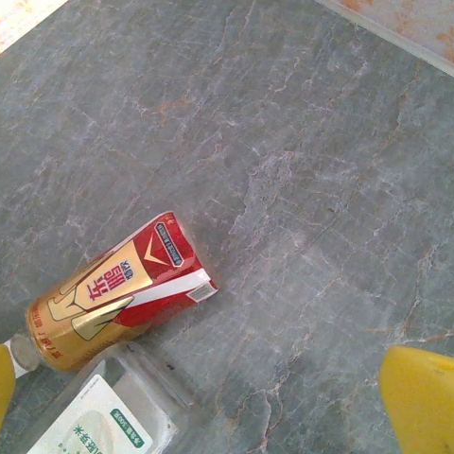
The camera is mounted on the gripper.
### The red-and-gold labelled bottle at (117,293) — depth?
about 10.3 in

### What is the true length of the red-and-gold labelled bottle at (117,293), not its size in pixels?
about 5.3 in

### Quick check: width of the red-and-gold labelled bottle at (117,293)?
about 2.5 in

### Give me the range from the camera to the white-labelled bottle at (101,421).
about 9.6 in

